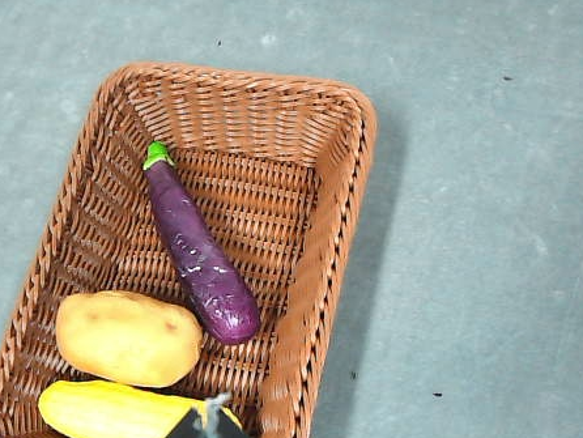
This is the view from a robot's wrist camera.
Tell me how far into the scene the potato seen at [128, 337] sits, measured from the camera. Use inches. Maybe 13.6 inches.
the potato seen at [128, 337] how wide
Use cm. About 5.5 centimeters, judging by the image.
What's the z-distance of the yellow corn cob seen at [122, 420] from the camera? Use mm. The depth is 351 millimeters.
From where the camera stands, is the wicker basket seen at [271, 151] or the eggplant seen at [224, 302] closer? It looks like the eggplant is nearer.
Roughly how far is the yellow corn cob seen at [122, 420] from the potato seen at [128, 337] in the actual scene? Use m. Approximately 0.050 meters.
